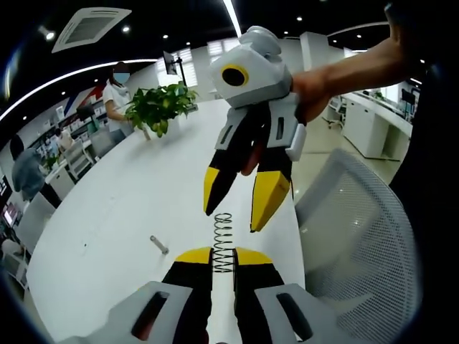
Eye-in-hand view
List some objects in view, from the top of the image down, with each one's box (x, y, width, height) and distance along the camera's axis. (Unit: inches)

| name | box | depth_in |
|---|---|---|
| computer monitor | [164, 52, 14, 23] | 60.0 |
| green potted plant | [125, 82, 72, 57] | 23.6 |
| gray mesh chair | [90, 128, 25, 30] | 80.3 |
| metal bolt | [150, 235, 19, 20] | 10.7 |

